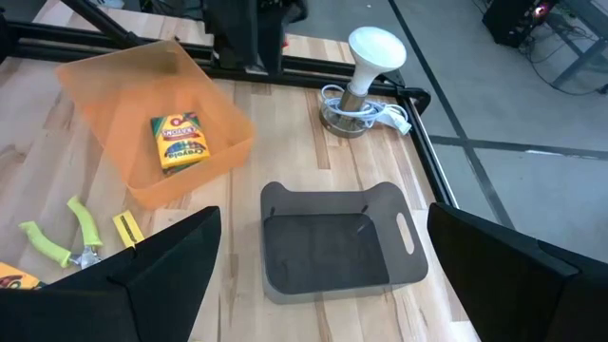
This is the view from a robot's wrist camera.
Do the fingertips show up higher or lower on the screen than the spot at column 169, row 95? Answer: lower
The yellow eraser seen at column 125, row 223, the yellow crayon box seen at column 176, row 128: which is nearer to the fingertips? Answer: the yellow eraser
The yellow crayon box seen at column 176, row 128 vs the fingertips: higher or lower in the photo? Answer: higher
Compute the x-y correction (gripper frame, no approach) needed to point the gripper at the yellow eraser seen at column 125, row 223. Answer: left: 23.4 cm, down: 14.5 cm
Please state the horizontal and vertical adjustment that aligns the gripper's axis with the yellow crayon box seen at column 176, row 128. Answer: left: 20.8 cm, down: 5.4 cm
